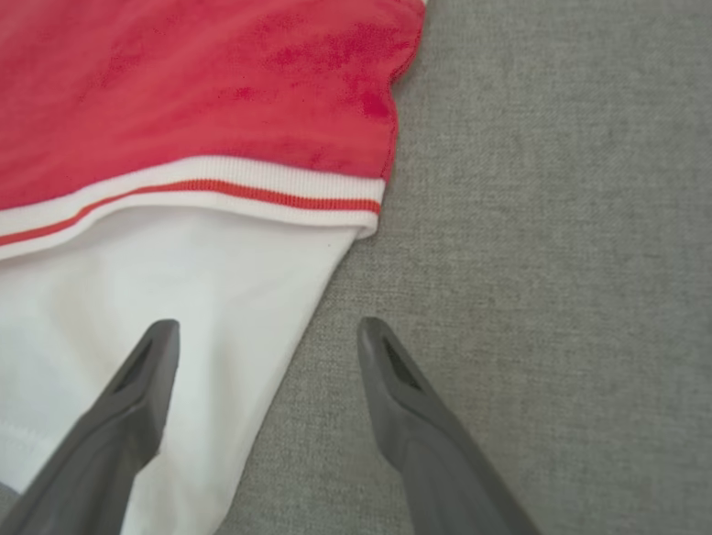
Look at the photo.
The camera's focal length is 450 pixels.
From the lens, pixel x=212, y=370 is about 119 mm away.
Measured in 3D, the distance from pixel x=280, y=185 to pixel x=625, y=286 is 94 mm.
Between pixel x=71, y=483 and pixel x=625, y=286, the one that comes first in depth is pixel x=71, y=483.
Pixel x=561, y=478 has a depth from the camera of 112 mm.
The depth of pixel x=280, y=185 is 127 mm.
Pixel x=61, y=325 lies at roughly 118 mm from the camera.
